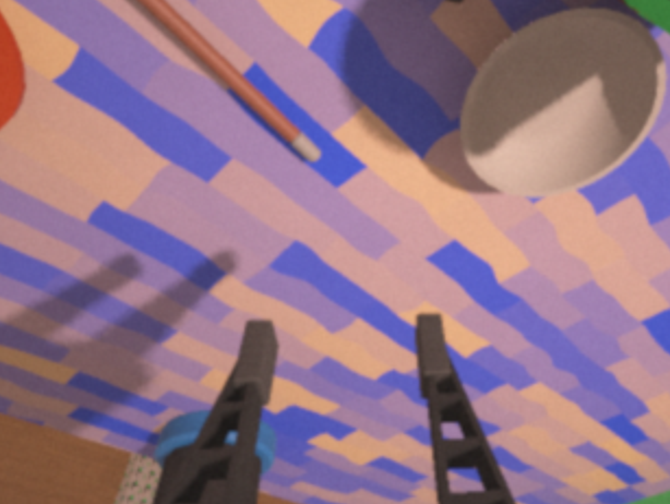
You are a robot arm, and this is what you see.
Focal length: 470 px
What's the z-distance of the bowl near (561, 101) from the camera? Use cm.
18.8 cm, roughly.

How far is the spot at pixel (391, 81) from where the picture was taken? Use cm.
The spot at pixel (391, 81) sits about 19.1 cm away.

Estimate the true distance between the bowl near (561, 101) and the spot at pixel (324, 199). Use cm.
I'd say 11.7 cm.

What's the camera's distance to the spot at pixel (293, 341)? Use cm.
Around 31.3 cm.

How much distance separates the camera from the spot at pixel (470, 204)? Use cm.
I'd estimate 23.2 cm.

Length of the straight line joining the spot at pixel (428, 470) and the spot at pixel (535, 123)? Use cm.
Around 36.6 cm, point to point.

